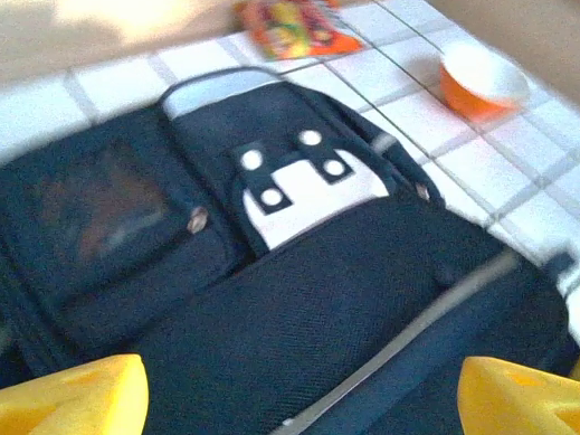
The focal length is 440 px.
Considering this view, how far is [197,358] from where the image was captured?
24.6 cm

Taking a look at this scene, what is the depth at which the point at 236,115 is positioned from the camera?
37.2cm

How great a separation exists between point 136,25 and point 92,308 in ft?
1.31

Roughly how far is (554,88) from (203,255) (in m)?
0.67

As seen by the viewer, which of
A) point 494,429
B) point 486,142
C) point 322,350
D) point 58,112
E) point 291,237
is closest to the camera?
point 494,429

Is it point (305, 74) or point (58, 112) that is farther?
point (305, 74)

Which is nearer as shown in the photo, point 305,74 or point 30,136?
point 30,136

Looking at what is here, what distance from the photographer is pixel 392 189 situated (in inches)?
13.66

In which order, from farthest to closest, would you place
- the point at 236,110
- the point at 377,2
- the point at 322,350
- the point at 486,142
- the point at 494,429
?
the point at 377,2, the point at 486,142, the point at 236,110, the point at 322,350, the point at 494,429

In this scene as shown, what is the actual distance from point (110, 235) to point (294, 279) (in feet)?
0.41

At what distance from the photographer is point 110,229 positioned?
295mm

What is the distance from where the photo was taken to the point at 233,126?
1.191 feet

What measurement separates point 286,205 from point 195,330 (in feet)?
0.37

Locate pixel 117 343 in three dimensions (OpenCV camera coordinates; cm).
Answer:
(-9.9, 7.2, 25.3)

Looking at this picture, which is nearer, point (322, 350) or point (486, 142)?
point (322, 350)

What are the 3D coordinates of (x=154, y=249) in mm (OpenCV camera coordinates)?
(-88, 21, 290)

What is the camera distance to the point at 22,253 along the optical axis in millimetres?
289

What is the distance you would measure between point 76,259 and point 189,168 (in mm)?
103

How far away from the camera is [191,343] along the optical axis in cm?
25.2

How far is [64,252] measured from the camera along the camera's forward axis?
0.28 metres

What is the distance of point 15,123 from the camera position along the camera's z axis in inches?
17.09

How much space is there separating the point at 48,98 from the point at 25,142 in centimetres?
6.6

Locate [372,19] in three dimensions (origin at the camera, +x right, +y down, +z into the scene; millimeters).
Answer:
(130, -310, 688)
